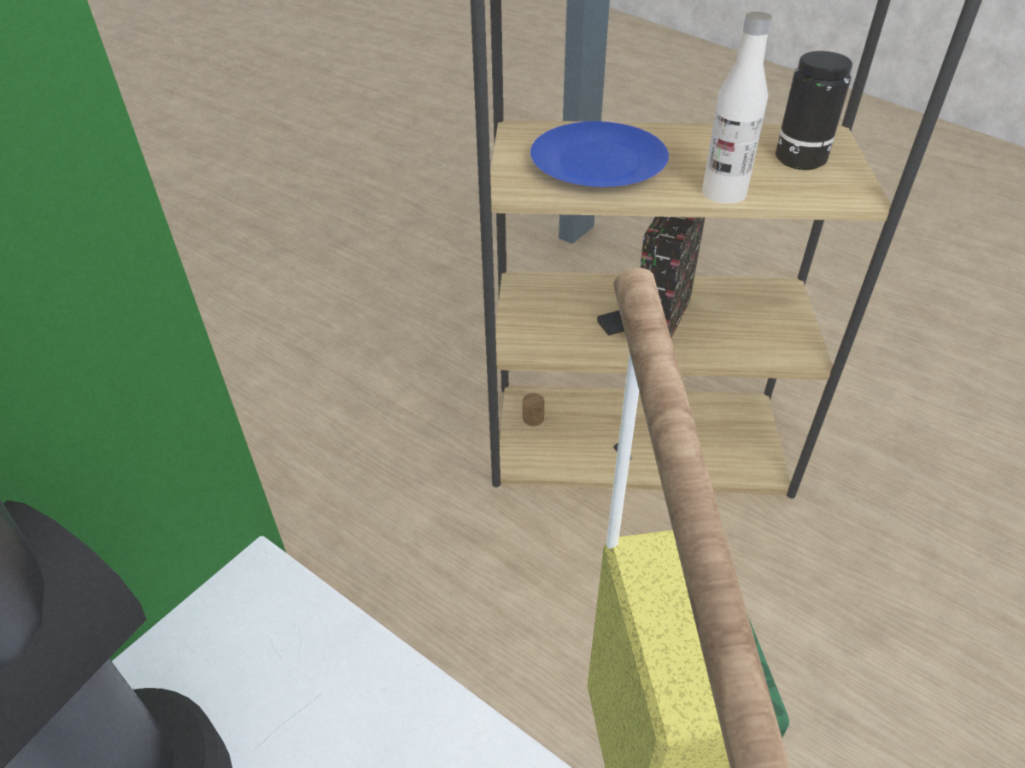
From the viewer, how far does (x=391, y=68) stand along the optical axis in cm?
290.5

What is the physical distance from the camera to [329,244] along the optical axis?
2.06m

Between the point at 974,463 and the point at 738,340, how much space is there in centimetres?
58.6

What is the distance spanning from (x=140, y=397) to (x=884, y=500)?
138.7 centimetres

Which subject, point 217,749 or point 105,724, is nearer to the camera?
point 105,724

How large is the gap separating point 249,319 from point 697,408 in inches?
40.79

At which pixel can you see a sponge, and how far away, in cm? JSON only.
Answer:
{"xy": [654, 664], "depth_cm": 18.7}

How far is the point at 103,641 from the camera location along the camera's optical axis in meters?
0.26

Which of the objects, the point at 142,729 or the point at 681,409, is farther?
the point at 142,729

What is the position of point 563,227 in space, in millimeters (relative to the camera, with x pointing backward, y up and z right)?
(-2035, 404, 131)

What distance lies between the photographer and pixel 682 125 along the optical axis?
1.23 meters

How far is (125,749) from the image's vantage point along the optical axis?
0.982 ft

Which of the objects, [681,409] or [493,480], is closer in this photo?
[681,409]

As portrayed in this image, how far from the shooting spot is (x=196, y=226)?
2135mm

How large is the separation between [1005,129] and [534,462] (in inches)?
77.92

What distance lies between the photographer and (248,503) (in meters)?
0.45

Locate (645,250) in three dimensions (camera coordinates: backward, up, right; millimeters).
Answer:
(-1165, 197, 196)

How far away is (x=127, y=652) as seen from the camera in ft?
1.36
